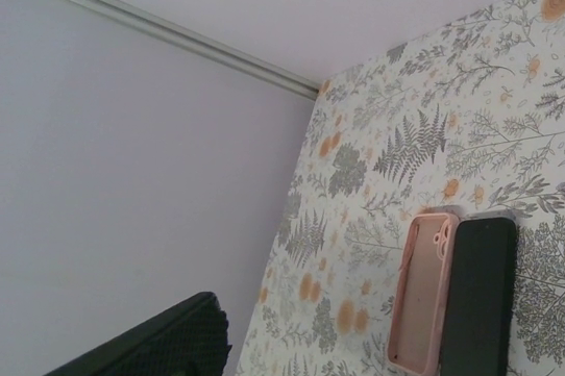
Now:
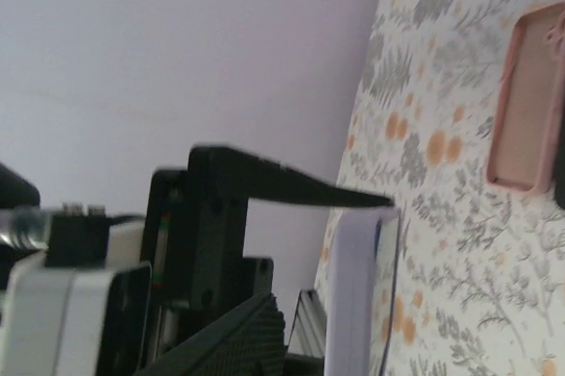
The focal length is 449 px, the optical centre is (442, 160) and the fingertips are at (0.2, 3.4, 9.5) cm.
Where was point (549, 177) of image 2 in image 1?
[436, 363]
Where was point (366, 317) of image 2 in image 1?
out of view
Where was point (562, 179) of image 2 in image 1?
[446, 366]
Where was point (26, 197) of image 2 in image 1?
out of view
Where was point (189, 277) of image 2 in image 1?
out of view
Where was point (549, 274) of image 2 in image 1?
out of view
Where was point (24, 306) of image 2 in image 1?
out of view
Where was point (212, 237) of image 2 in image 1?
out of view
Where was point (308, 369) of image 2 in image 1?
out of view
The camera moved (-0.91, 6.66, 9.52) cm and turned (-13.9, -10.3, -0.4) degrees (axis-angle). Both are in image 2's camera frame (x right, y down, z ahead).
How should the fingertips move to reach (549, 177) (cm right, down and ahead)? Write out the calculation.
In image 1: (436, 363)
Lens distortion: small
With the camera's turn undone = (436, 363) rotated by (13.9, 10.3, 0.4) degrees = (514, 244)
Disparity in y = 244 - 177 = 67 px
Pixels from centre = 244 - 160 = 84 px
Depth = (focal length · move down - pixels from centre · move ahead) / disparity = (449 · 6.66 - 84 · 9.52) / 67 = (2990.34 - 799.68) / 67 = 2190.66 / 67 = 32.7 cm
Right of the camera = (x - centre x) · depth / focal length = (549 - 442) · 32.7 / 449 = 7.8 cm
Down from the camera = (y - centre y) · depth / focal length = (177 - 160) · 32.7 / 449 = 1.2 cm
Offset = (right, down, depth) - fingertips = (7.8, 1.2, 32.7) - (0.2, 3.4, 9.5) = (7.6, -2.2, 23.2) cm
Between the fingers? no
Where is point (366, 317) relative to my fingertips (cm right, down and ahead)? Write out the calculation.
In image 1: out of view, so can't triangulate
Depth ≈ 14.8 cm
Right of the camera = (x - centre x) · depth / focal length = (366 - 442) · 14.8 / 449 = -2.5 cm
Down from the camera = (y - centre y) · depth / focal length = (317 - 160) · 14.8 / 449 = 5.2 cm
Offset = (right, down, depth) - fingertips = (-2.5, 5.2, 14.8) - (0.2, 3.4, 9.5) = (-2.7, 1.8, 5.3) cm
Between the fingers? no
